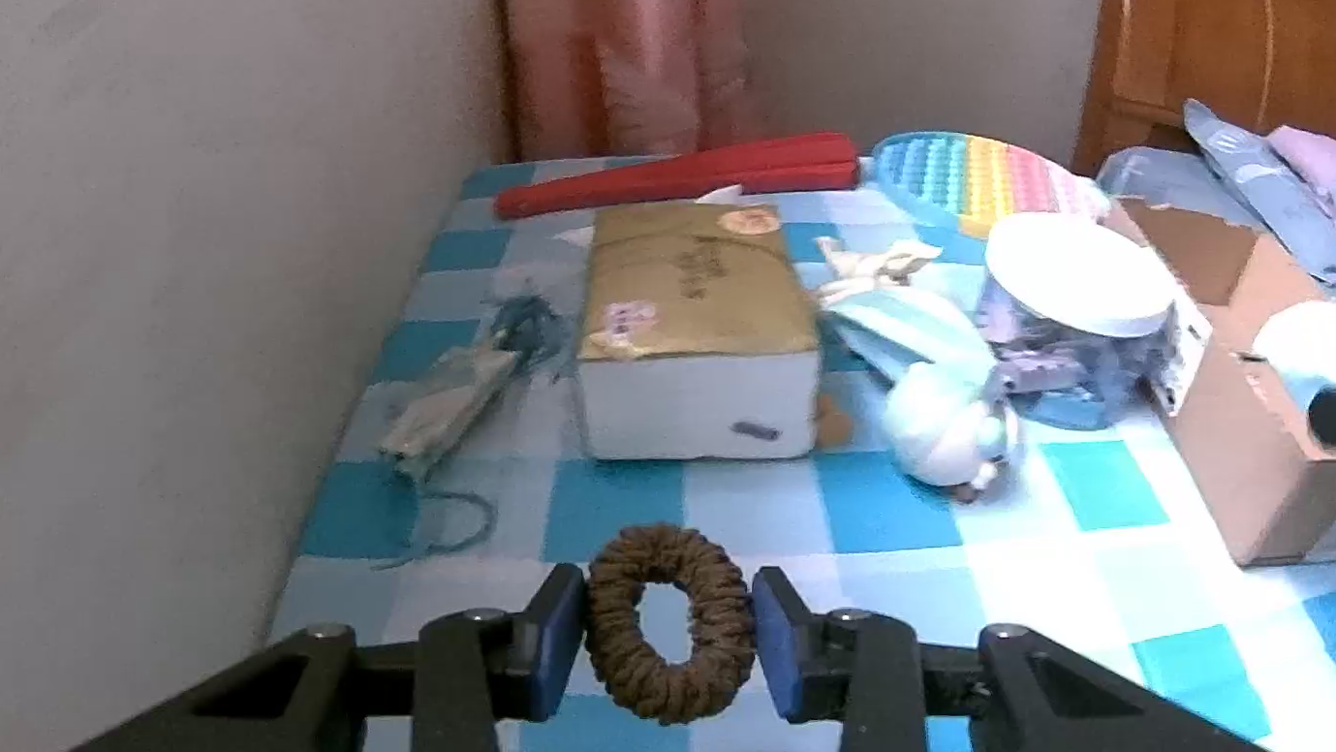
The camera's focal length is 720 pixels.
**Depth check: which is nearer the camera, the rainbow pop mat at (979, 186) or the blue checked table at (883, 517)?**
the blue checked table

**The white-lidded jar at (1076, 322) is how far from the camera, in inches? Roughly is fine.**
11 in

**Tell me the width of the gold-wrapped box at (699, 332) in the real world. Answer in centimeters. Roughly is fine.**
9 cm

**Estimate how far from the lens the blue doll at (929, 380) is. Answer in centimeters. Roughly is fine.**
27 cm

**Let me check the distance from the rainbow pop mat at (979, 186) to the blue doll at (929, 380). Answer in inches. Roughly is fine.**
12 in

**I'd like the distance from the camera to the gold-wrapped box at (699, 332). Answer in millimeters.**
267 mm

